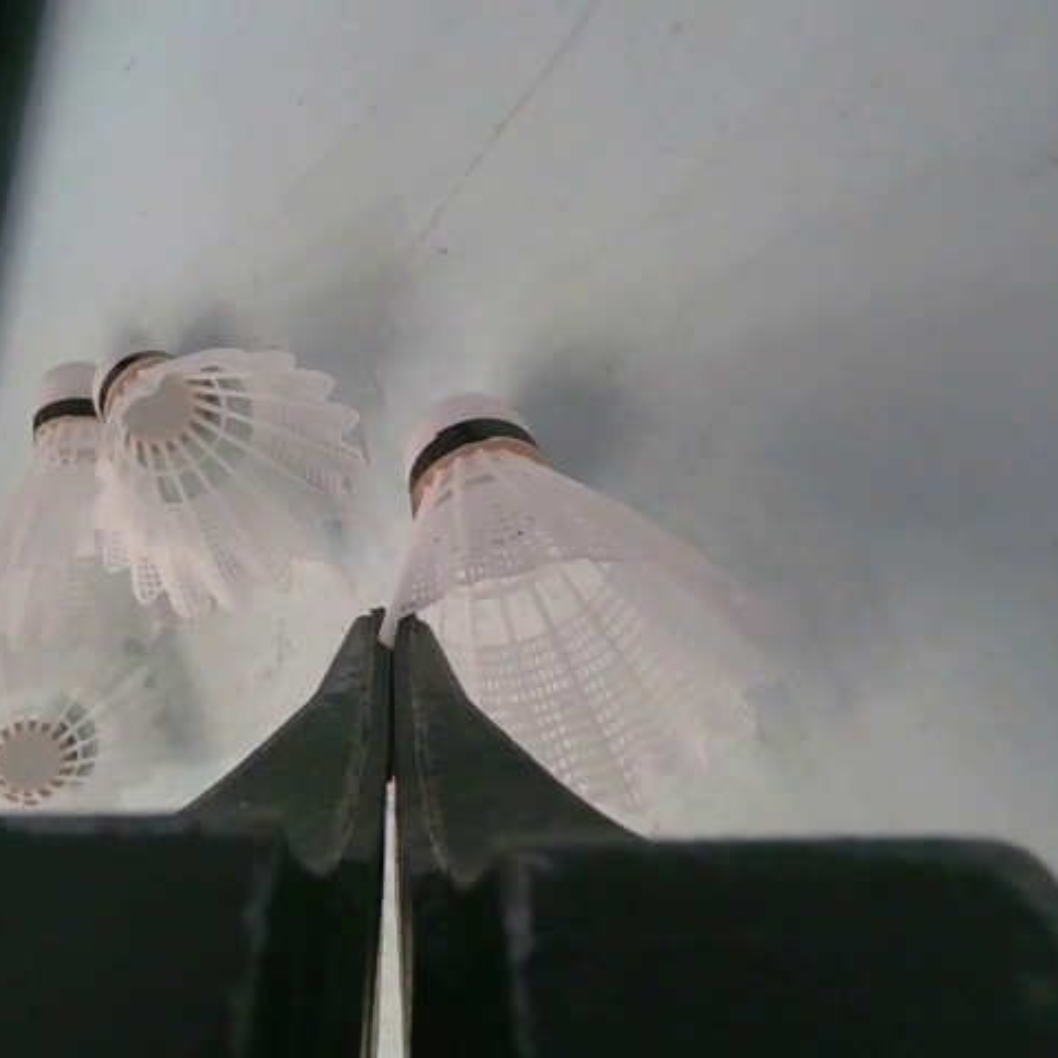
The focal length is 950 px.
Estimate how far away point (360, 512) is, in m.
0.227
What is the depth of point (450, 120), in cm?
20.0
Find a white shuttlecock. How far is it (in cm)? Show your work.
Position in the image: (228, 463)
Edge pixels: (228, 608), (232, 352)
Apparent span = sqrt((232 - 228)^2 + (608 - 352)^2) = 256 px
Actual span: about 6.0 cm
Depth = focal length * actual span / apparent span = 950 * 6.0 / 256 = 22.3 cm
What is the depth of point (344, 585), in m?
0.232
